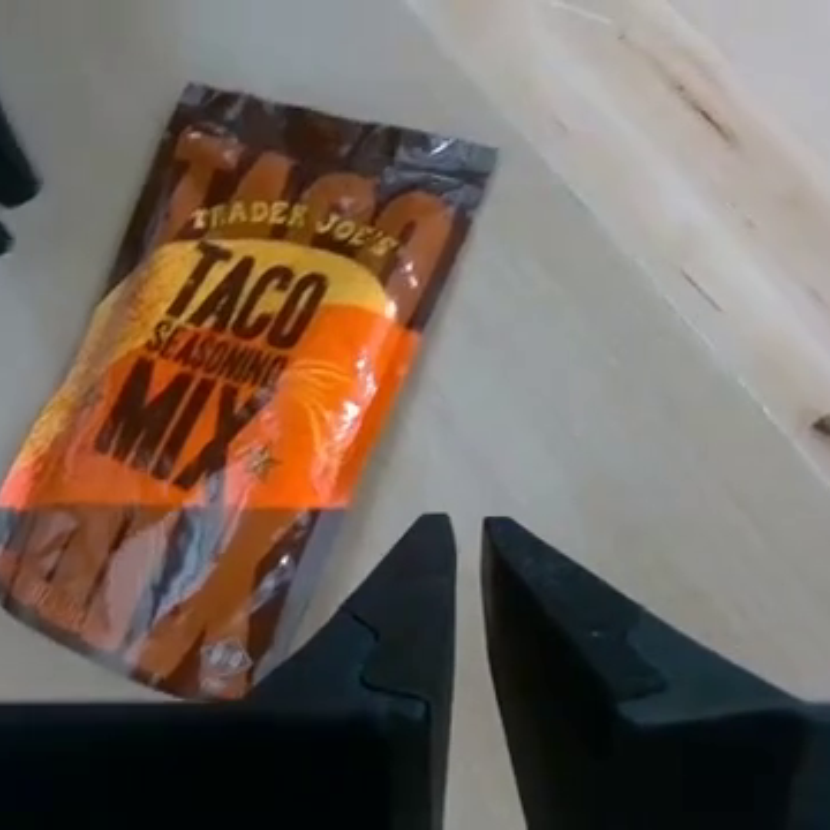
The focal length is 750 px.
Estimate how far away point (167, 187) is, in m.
0.176
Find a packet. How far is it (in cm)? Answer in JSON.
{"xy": [178, 487], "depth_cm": 14.6}
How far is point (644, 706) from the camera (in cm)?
5.6
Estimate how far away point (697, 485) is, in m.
0.138
